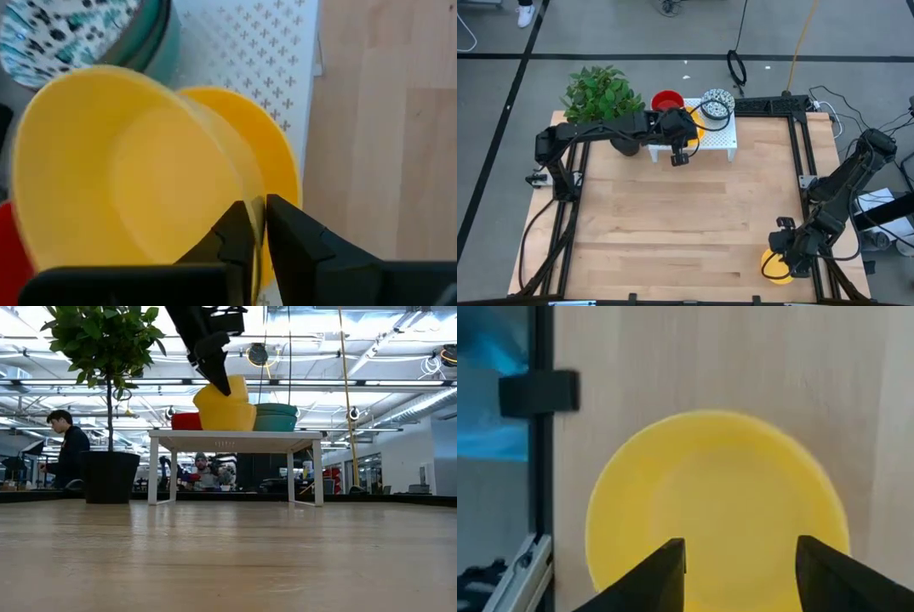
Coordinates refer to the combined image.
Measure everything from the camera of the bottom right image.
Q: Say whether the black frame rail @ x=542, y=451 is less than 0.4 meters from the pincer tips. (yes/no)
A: Yes.
